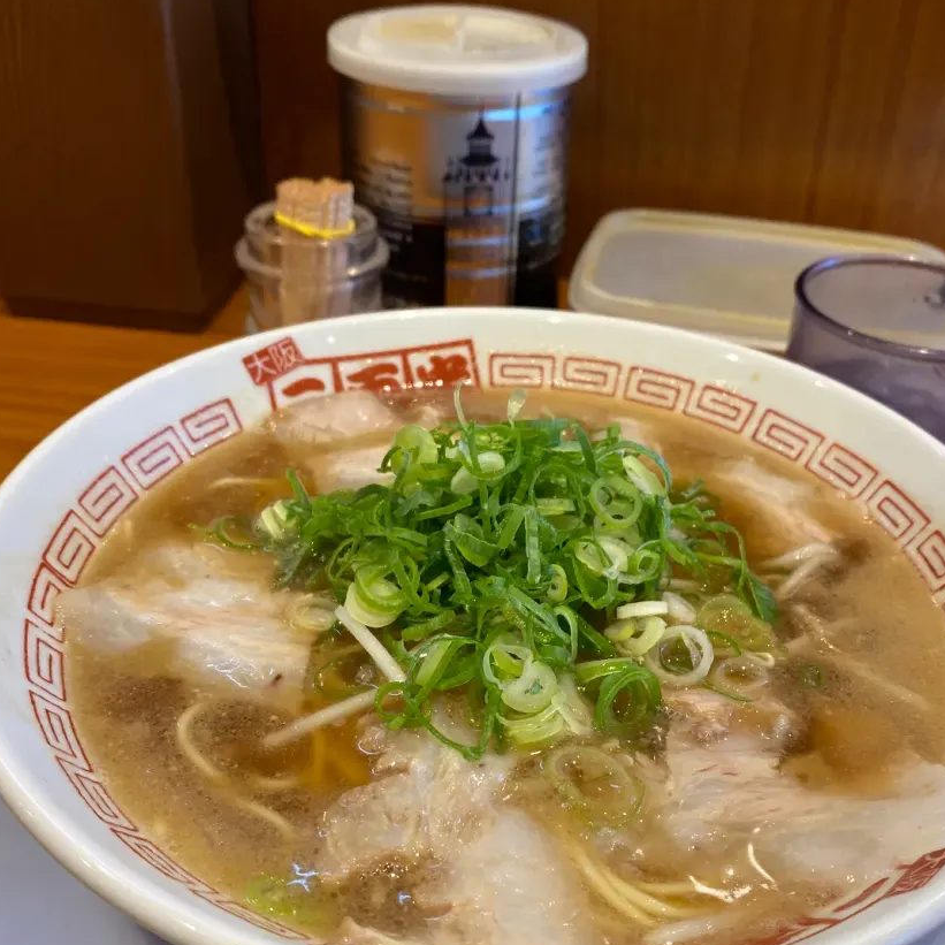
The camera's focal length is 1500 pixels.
### What distance separates the beige plastic lid at pixel (711, 271) from the camera in mm?
504

### Does the gap between the lens and the tall condiment container exceed 1000 millimeters? Answer yes or no.
no

### What's the distance from my viewpoint to the sliced chashu pork at pixel (806, 815) in mm?
291

